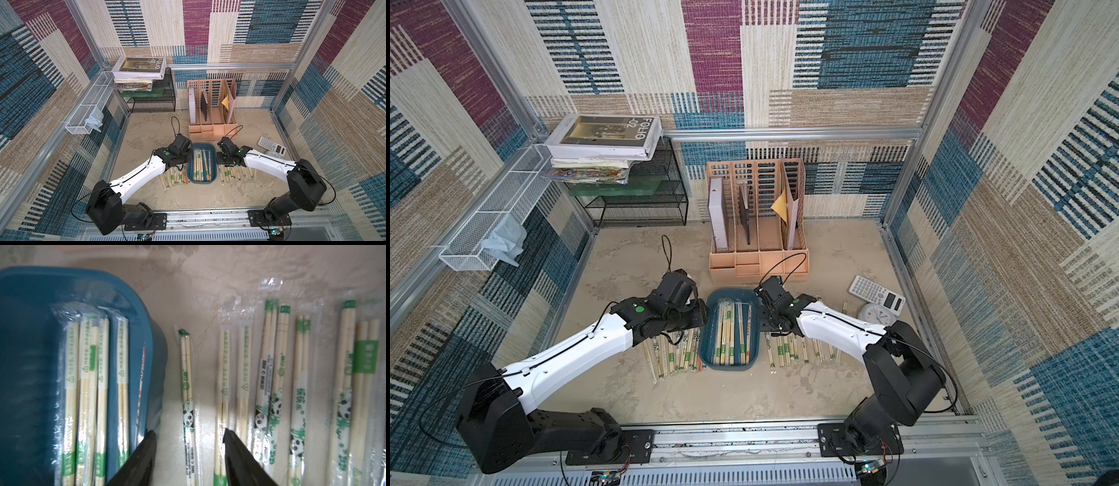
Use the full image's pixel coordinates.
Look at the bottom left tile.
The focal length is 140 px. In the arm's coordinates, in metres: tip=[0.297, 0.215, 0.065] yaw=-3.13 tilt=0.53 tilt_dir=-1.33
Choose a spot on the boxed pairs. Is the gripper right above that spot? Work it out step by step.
Boxed pairs: pixel (87, 370)
Going straight down, the gripper lands at: (197, 418)
Error right in the image ~ -0.131 m
Error up in the image ~ 0.047 m
Image right, in the arm's axes = (cos(yaw), sin(yaw)) = (cos(-3.13), sin(-3.13)) = (-1.000, -0.012)
Image up, in the arm's axes = (-sin(yaw), cos(yaw)) = (0.012, -1.000)
Move = error right * image right + error up * image up = -0.131 * (-1.000, -0.012) + 0.047 * (0.012, -1.000) = (0.132, -0.045) m
Goal = tip + move = (0.297, 0.215) + (0.132, -0.045) = (0.429, 0.170) m
Length of the move = sqrt(0.132**2 + (-0.045)**2) = 0.139 m
Lined up (within 0.02 m)? 0.139 >= 0.02, so no
